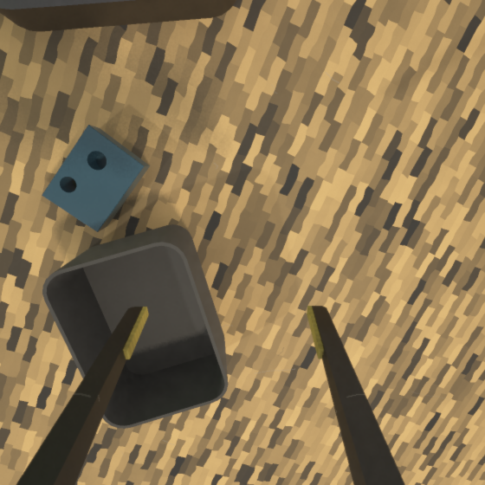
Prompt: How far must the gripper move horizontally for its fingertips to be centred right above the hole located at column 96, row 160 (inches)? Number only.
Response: 4

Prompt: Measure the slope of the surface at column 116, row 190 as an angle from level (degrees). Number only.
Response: 0

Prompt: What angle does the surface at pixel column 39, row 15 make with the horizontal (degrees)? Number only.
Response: 90

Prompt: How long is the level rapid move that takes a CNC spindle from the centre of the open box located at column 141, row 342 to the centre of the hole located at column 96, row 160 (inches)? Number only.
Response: 5

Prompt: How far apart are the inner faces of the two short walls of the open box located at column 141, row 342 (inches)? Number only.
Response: 5

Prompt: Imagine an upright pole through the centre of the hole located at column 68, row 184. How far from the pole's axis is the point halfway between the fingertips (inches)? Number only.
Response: 5

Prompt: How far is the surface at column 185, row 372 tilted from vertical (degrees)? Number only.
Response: 0

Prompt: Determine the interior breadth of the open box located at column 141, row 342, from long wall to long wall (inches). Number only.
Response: 4

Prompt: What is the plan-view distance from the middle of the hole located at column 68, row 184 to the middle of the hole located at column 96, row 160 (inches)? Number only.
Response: 1

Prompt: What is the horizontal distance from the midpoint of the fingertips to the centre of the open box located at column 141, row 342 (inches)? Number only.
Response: 4

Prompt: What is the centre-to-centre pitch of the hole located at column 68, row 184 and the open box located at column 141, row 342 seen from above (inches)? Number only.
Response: 5

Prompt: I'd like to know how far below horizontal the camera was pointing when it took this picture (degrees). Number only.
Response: 75

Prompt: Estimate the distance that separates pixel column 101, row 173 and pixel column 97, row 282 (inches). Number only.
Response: 4

